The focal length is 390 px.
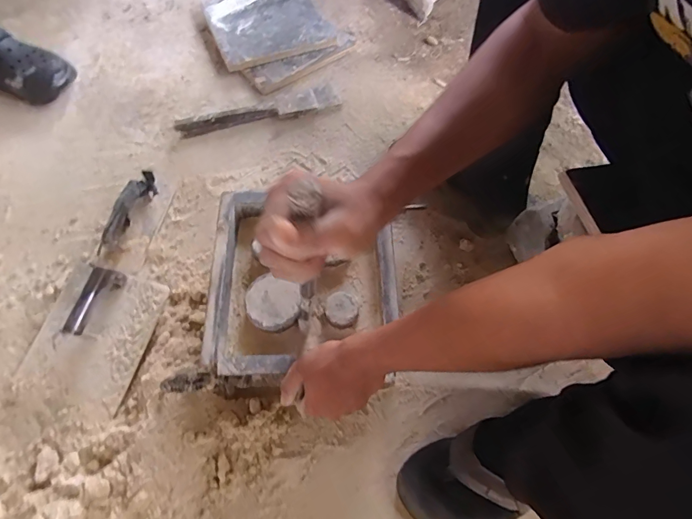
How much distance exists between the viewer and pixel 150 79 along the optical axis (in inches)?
30.87

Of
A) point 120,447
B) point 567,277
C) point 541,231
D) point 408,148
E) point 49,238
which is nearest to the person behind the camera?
point 567,277

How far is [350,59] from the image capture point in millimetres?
840

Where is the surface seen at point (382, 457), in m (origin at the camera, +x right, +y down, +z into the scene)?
(0.049, 0.262, 0.545)

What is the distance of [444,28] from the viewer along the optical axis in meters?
0.89

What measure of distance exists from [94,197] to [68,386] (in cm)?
31.6

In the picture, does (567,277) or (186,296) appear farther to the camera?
(186,296)

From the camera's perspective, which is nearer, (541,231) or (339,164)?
(541,231)

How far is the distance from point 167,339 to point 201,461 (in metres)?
0.17

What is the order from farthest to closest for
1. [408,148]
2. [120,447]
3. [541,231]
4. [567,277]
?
[541,231] > [120,447] > [408,148] > [567,277]

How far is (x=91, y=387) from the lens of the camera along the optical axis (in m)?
0.56

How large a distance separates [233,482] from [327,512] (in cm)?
12.5

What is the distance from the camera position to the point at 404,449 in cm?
54.9

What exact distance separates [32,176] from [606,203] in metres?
0.92

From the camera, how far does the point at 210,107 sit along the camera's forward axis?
2.527 feet

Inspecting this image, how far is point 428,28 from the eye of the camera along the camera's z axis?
0.89 m

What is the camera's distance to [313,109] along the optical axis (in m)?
0.76

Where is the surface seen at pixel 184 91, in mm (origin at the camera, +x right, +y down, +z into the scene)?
(-331, -347, 779)

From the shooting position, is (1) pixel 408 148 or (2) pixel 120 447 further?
(2) pixel 120 447

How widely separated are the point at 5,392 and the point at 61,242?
0.23 metres

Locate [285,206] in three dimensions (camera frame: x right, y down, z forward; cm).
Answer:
(-3.9, -3.5, 25.2)

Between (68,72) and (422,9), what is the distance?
30.11 inches

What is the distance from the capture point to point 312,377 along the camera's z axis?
0.43 meters
